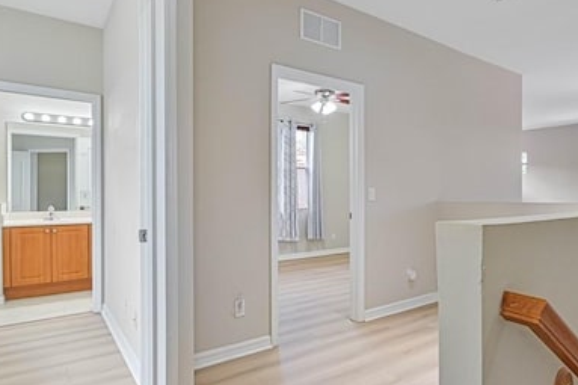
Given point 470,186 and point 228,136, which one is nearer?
point 228,136

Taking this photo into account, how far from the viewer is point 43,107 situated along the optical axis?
534cm

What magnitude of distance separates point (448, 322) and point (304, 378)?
1.78 m

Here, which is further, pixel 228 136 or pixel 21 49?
pixel 21 49

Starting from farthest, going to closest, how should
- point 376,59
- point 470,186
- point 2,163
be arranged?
point 2,163 > point 470,186 > point 376,59

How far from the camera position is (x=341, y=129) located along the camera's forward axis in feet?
26.0

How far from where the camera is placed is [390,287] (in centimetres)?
384

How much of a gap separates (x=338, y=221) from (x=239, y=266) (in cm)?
508

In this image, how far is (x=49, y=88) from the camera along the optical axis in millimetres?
4159

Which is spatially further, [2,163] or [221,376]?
[2,163]

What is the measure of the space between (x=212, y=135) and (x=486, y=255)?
2.25 m

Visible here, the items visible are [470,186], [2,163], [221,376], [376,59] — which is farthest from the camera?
[2,163]

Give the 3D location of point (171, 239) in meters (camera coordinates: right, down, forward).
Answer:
(-0.49, 0.21, 1.96)

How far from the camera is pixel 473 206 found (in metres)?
3.79

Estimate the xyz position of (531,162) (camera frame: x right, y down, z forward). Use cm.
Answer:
(586, -73, 917)

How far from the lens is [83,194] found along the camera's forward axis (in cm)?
582

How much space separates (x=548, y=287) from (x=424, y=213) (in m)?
3.10

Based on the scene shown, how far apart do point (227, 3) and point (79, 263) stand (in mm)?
3743

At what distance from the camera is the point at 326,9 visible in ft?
11.5

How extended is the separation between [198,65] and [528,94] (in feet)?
18.4

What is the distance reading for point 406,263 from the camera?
3.97 m

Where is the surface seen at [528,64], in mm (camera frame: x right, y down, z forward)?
(2987, -1600, 4771)

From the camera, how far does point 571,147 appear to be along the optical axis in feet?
27.2
